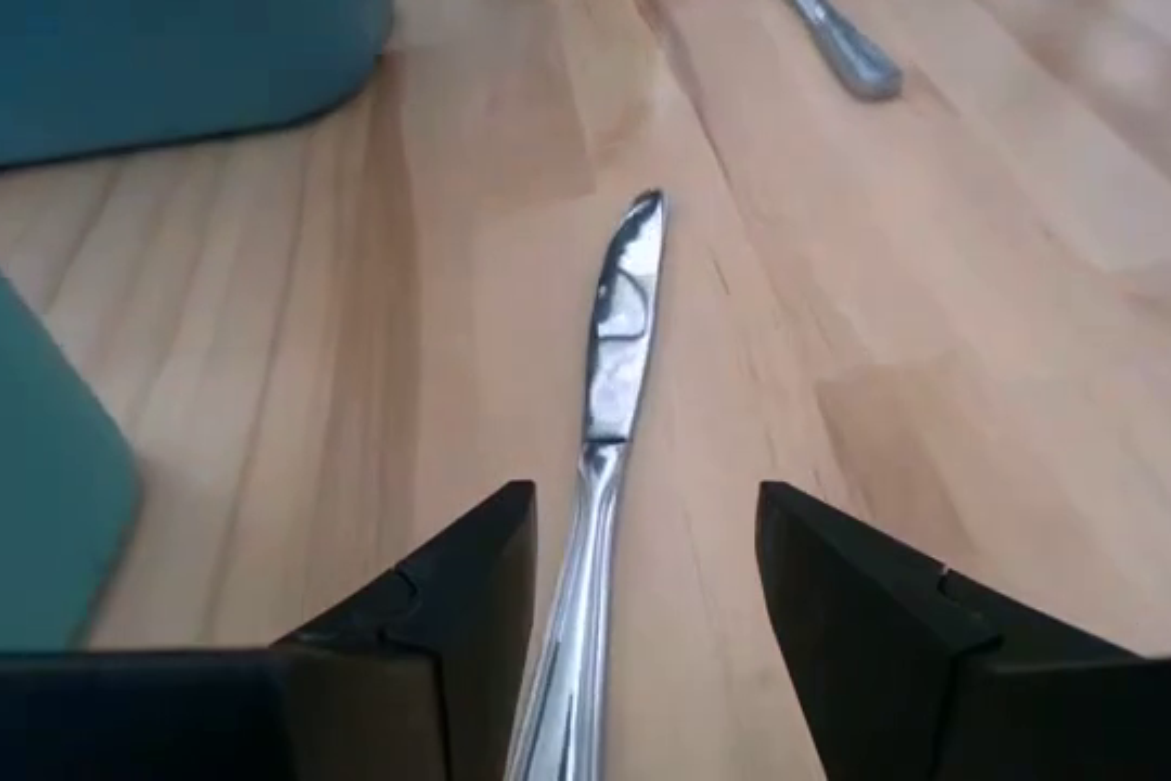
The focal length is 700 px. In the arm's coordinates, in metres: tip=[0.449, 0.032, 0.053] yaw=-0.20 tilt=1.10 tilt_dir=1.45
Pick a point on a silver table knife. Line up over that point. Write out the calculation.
Silver table knife: pixel (554, 749)
Going straight down, the gripper lands at: (673, 654)
Offset right in the image ≈ -0.024 m
Offset up in the image ≈ -0.019 m
Image right, in the arm's axes = (cos(yaw), sin(yaw)) = (cos(-0.20), sin(-0.20)) = (0.980, -0.199)
Image up, in the arm's axes = (-sin(yaw), cos(yaw)) = (0.199, 0.980)
Move = offset right × image right + offset up × image up = -0.024 × (0.980, -0.199) + (-0.019) × (0.199, 0.980) = (-0.027, -0.014) m
Target = tip + move = (0.449, 0.032) + (-0.027, -0.014) = (0.422, 0.018) m
Distance to move = √((-0.027)² + (-0.014)²) = 0.030 m
Lined up already (within 0.02 m)? 0.030 ≥ 0.02, so no
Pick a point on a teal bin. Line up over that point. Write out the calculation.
Teal bin: pixel (9, 458)
Going straight down, the gripper lands at: (673, 654)
Offset right in the image ≈ -0.131 m
Offset up in the image ≈ 0.028 m
Image right, in the arm's axes = (cos(yaw), sin(yaw)) = (cos(-0.20), sin(-0.20)) = (0.980, -0.199)
Image up, in the arm's axes = (-sin(yaw), cos(yaw)) = (0.199, 0.980)
Move = offset right × image right + offset up × image up = -0.131 × (0.980, -0.199) + 0.028 × (0.199, 0.980) = (-0.123, 0.054) m
Target = tip + move = (0.449, 0.032) + (-0.123, 0.054) = (0.326, 0.086) m
Distance to move = √((-0.123)² + 0.054²) = 0.134 m
Lined up already (within 0.02 m)? 0.134 ≥ 0.02, so no
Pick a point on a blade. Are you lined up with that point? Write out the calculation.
Blade: pixel (627, 291)
Going straight down, the gripper lands at: (673, 654)
Offset right in the image ≈ -0.004 m
Offset up in the image ≈ 0.107 m
Image right, in the arm's axes = (cos(yaw), sin(yaw)) = (cos(-0.20), sin(-0.20)) = (0.980, -0.199)
Image up, in the arm's axes = (-sin(yaw), cos(yaw)) = (0.199, 0.980)
Move = offset right × image right + offset up × image up = -0.004 × (0.980, -0.199) + 0.107 × (0.199, 0.980) = (0.017, 0.106) m
Target = tip + move = (0.449, 0.032) + (0.017, 0.106) = (0.466, 0.138) m
Distance to move = √(0.017² + 0.106²) = 0.107 m
Lined up (within 0.02 m)? 0.107 ≥ 0.02, so no
